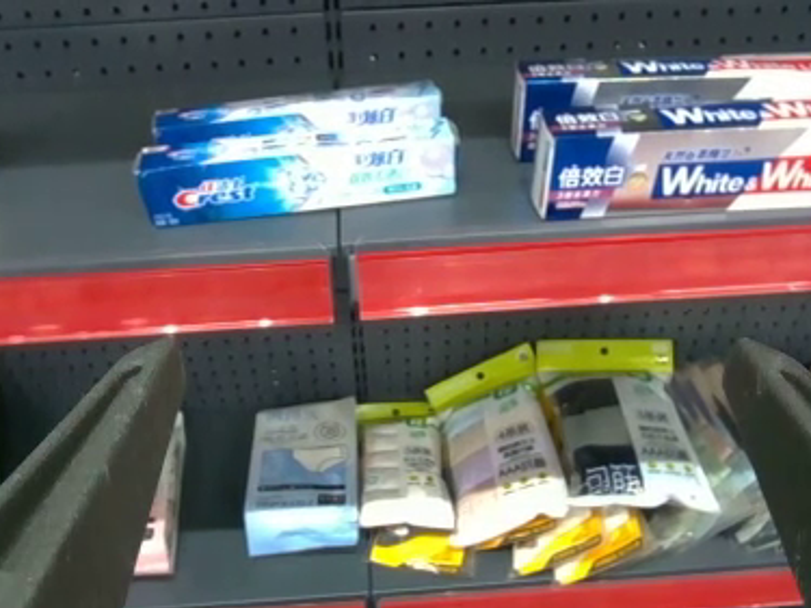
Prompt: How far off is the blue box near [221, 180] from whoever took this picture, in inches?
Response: 17.3 inches

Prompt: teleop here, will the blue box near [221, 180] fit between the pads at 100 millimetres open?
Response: Yes

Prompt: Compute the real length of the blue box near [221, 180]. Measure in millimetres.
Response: 195 millimetres

